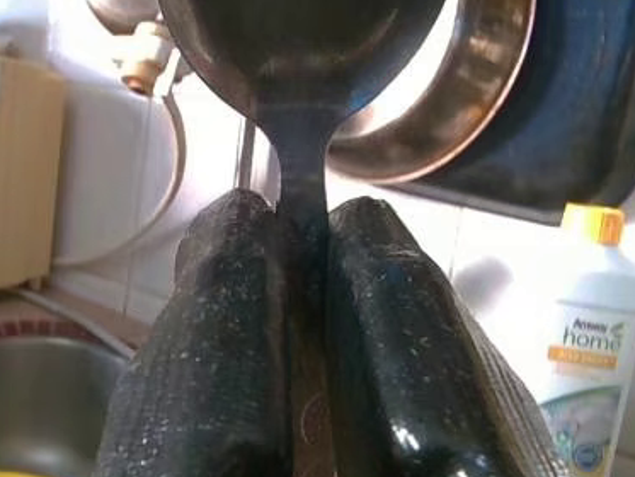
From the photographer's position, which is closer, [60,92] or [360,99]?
[360,99]

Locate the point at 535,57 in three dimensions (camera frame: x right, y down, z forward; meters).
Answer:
(0.164, -0.139, 0.534)

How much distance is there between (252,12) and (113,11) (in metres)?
0.621

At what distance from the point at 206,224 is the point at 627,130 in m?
0.506

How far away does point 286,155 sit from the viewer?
0.108 meters

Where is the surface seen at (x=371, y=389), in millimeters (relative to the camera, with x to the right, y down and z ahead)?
(5, 13, 63)

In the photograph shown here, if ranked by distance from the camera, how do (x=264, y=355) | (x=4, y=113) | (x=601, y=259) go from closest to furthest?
1. (x=264, y=355)
2. (x=601, y=259)
3. (x=4, y=113)

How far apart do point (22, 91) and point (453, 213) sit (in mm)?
503

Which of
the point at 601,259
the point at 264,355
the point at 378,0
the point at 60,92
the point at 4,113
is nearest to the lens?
the point at 264,355

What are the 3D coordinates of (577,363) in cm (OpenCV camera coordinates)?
(17.8, 8.5, 50.2)

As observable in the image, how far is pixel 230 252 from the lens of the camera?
77mm

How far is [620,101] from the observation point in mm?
524

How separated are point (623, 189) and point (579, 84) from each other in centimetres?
9.1

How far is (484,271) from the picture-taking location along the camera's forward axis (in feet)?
2.053

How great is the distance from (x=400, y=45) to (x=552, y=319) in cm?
42.6

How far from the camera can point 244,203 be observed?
0.101m

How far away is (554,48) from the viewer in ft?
1.736

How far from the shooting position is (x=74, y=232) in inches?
33.91

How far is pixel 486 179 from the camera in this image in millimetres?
575

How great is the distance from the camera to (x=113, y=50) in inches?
21.83

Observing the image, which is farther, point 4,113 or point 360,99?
point 4,113

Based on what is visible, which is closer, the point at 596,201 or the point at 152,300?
the point at 596,201

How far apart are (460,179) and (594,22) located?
15.4cm
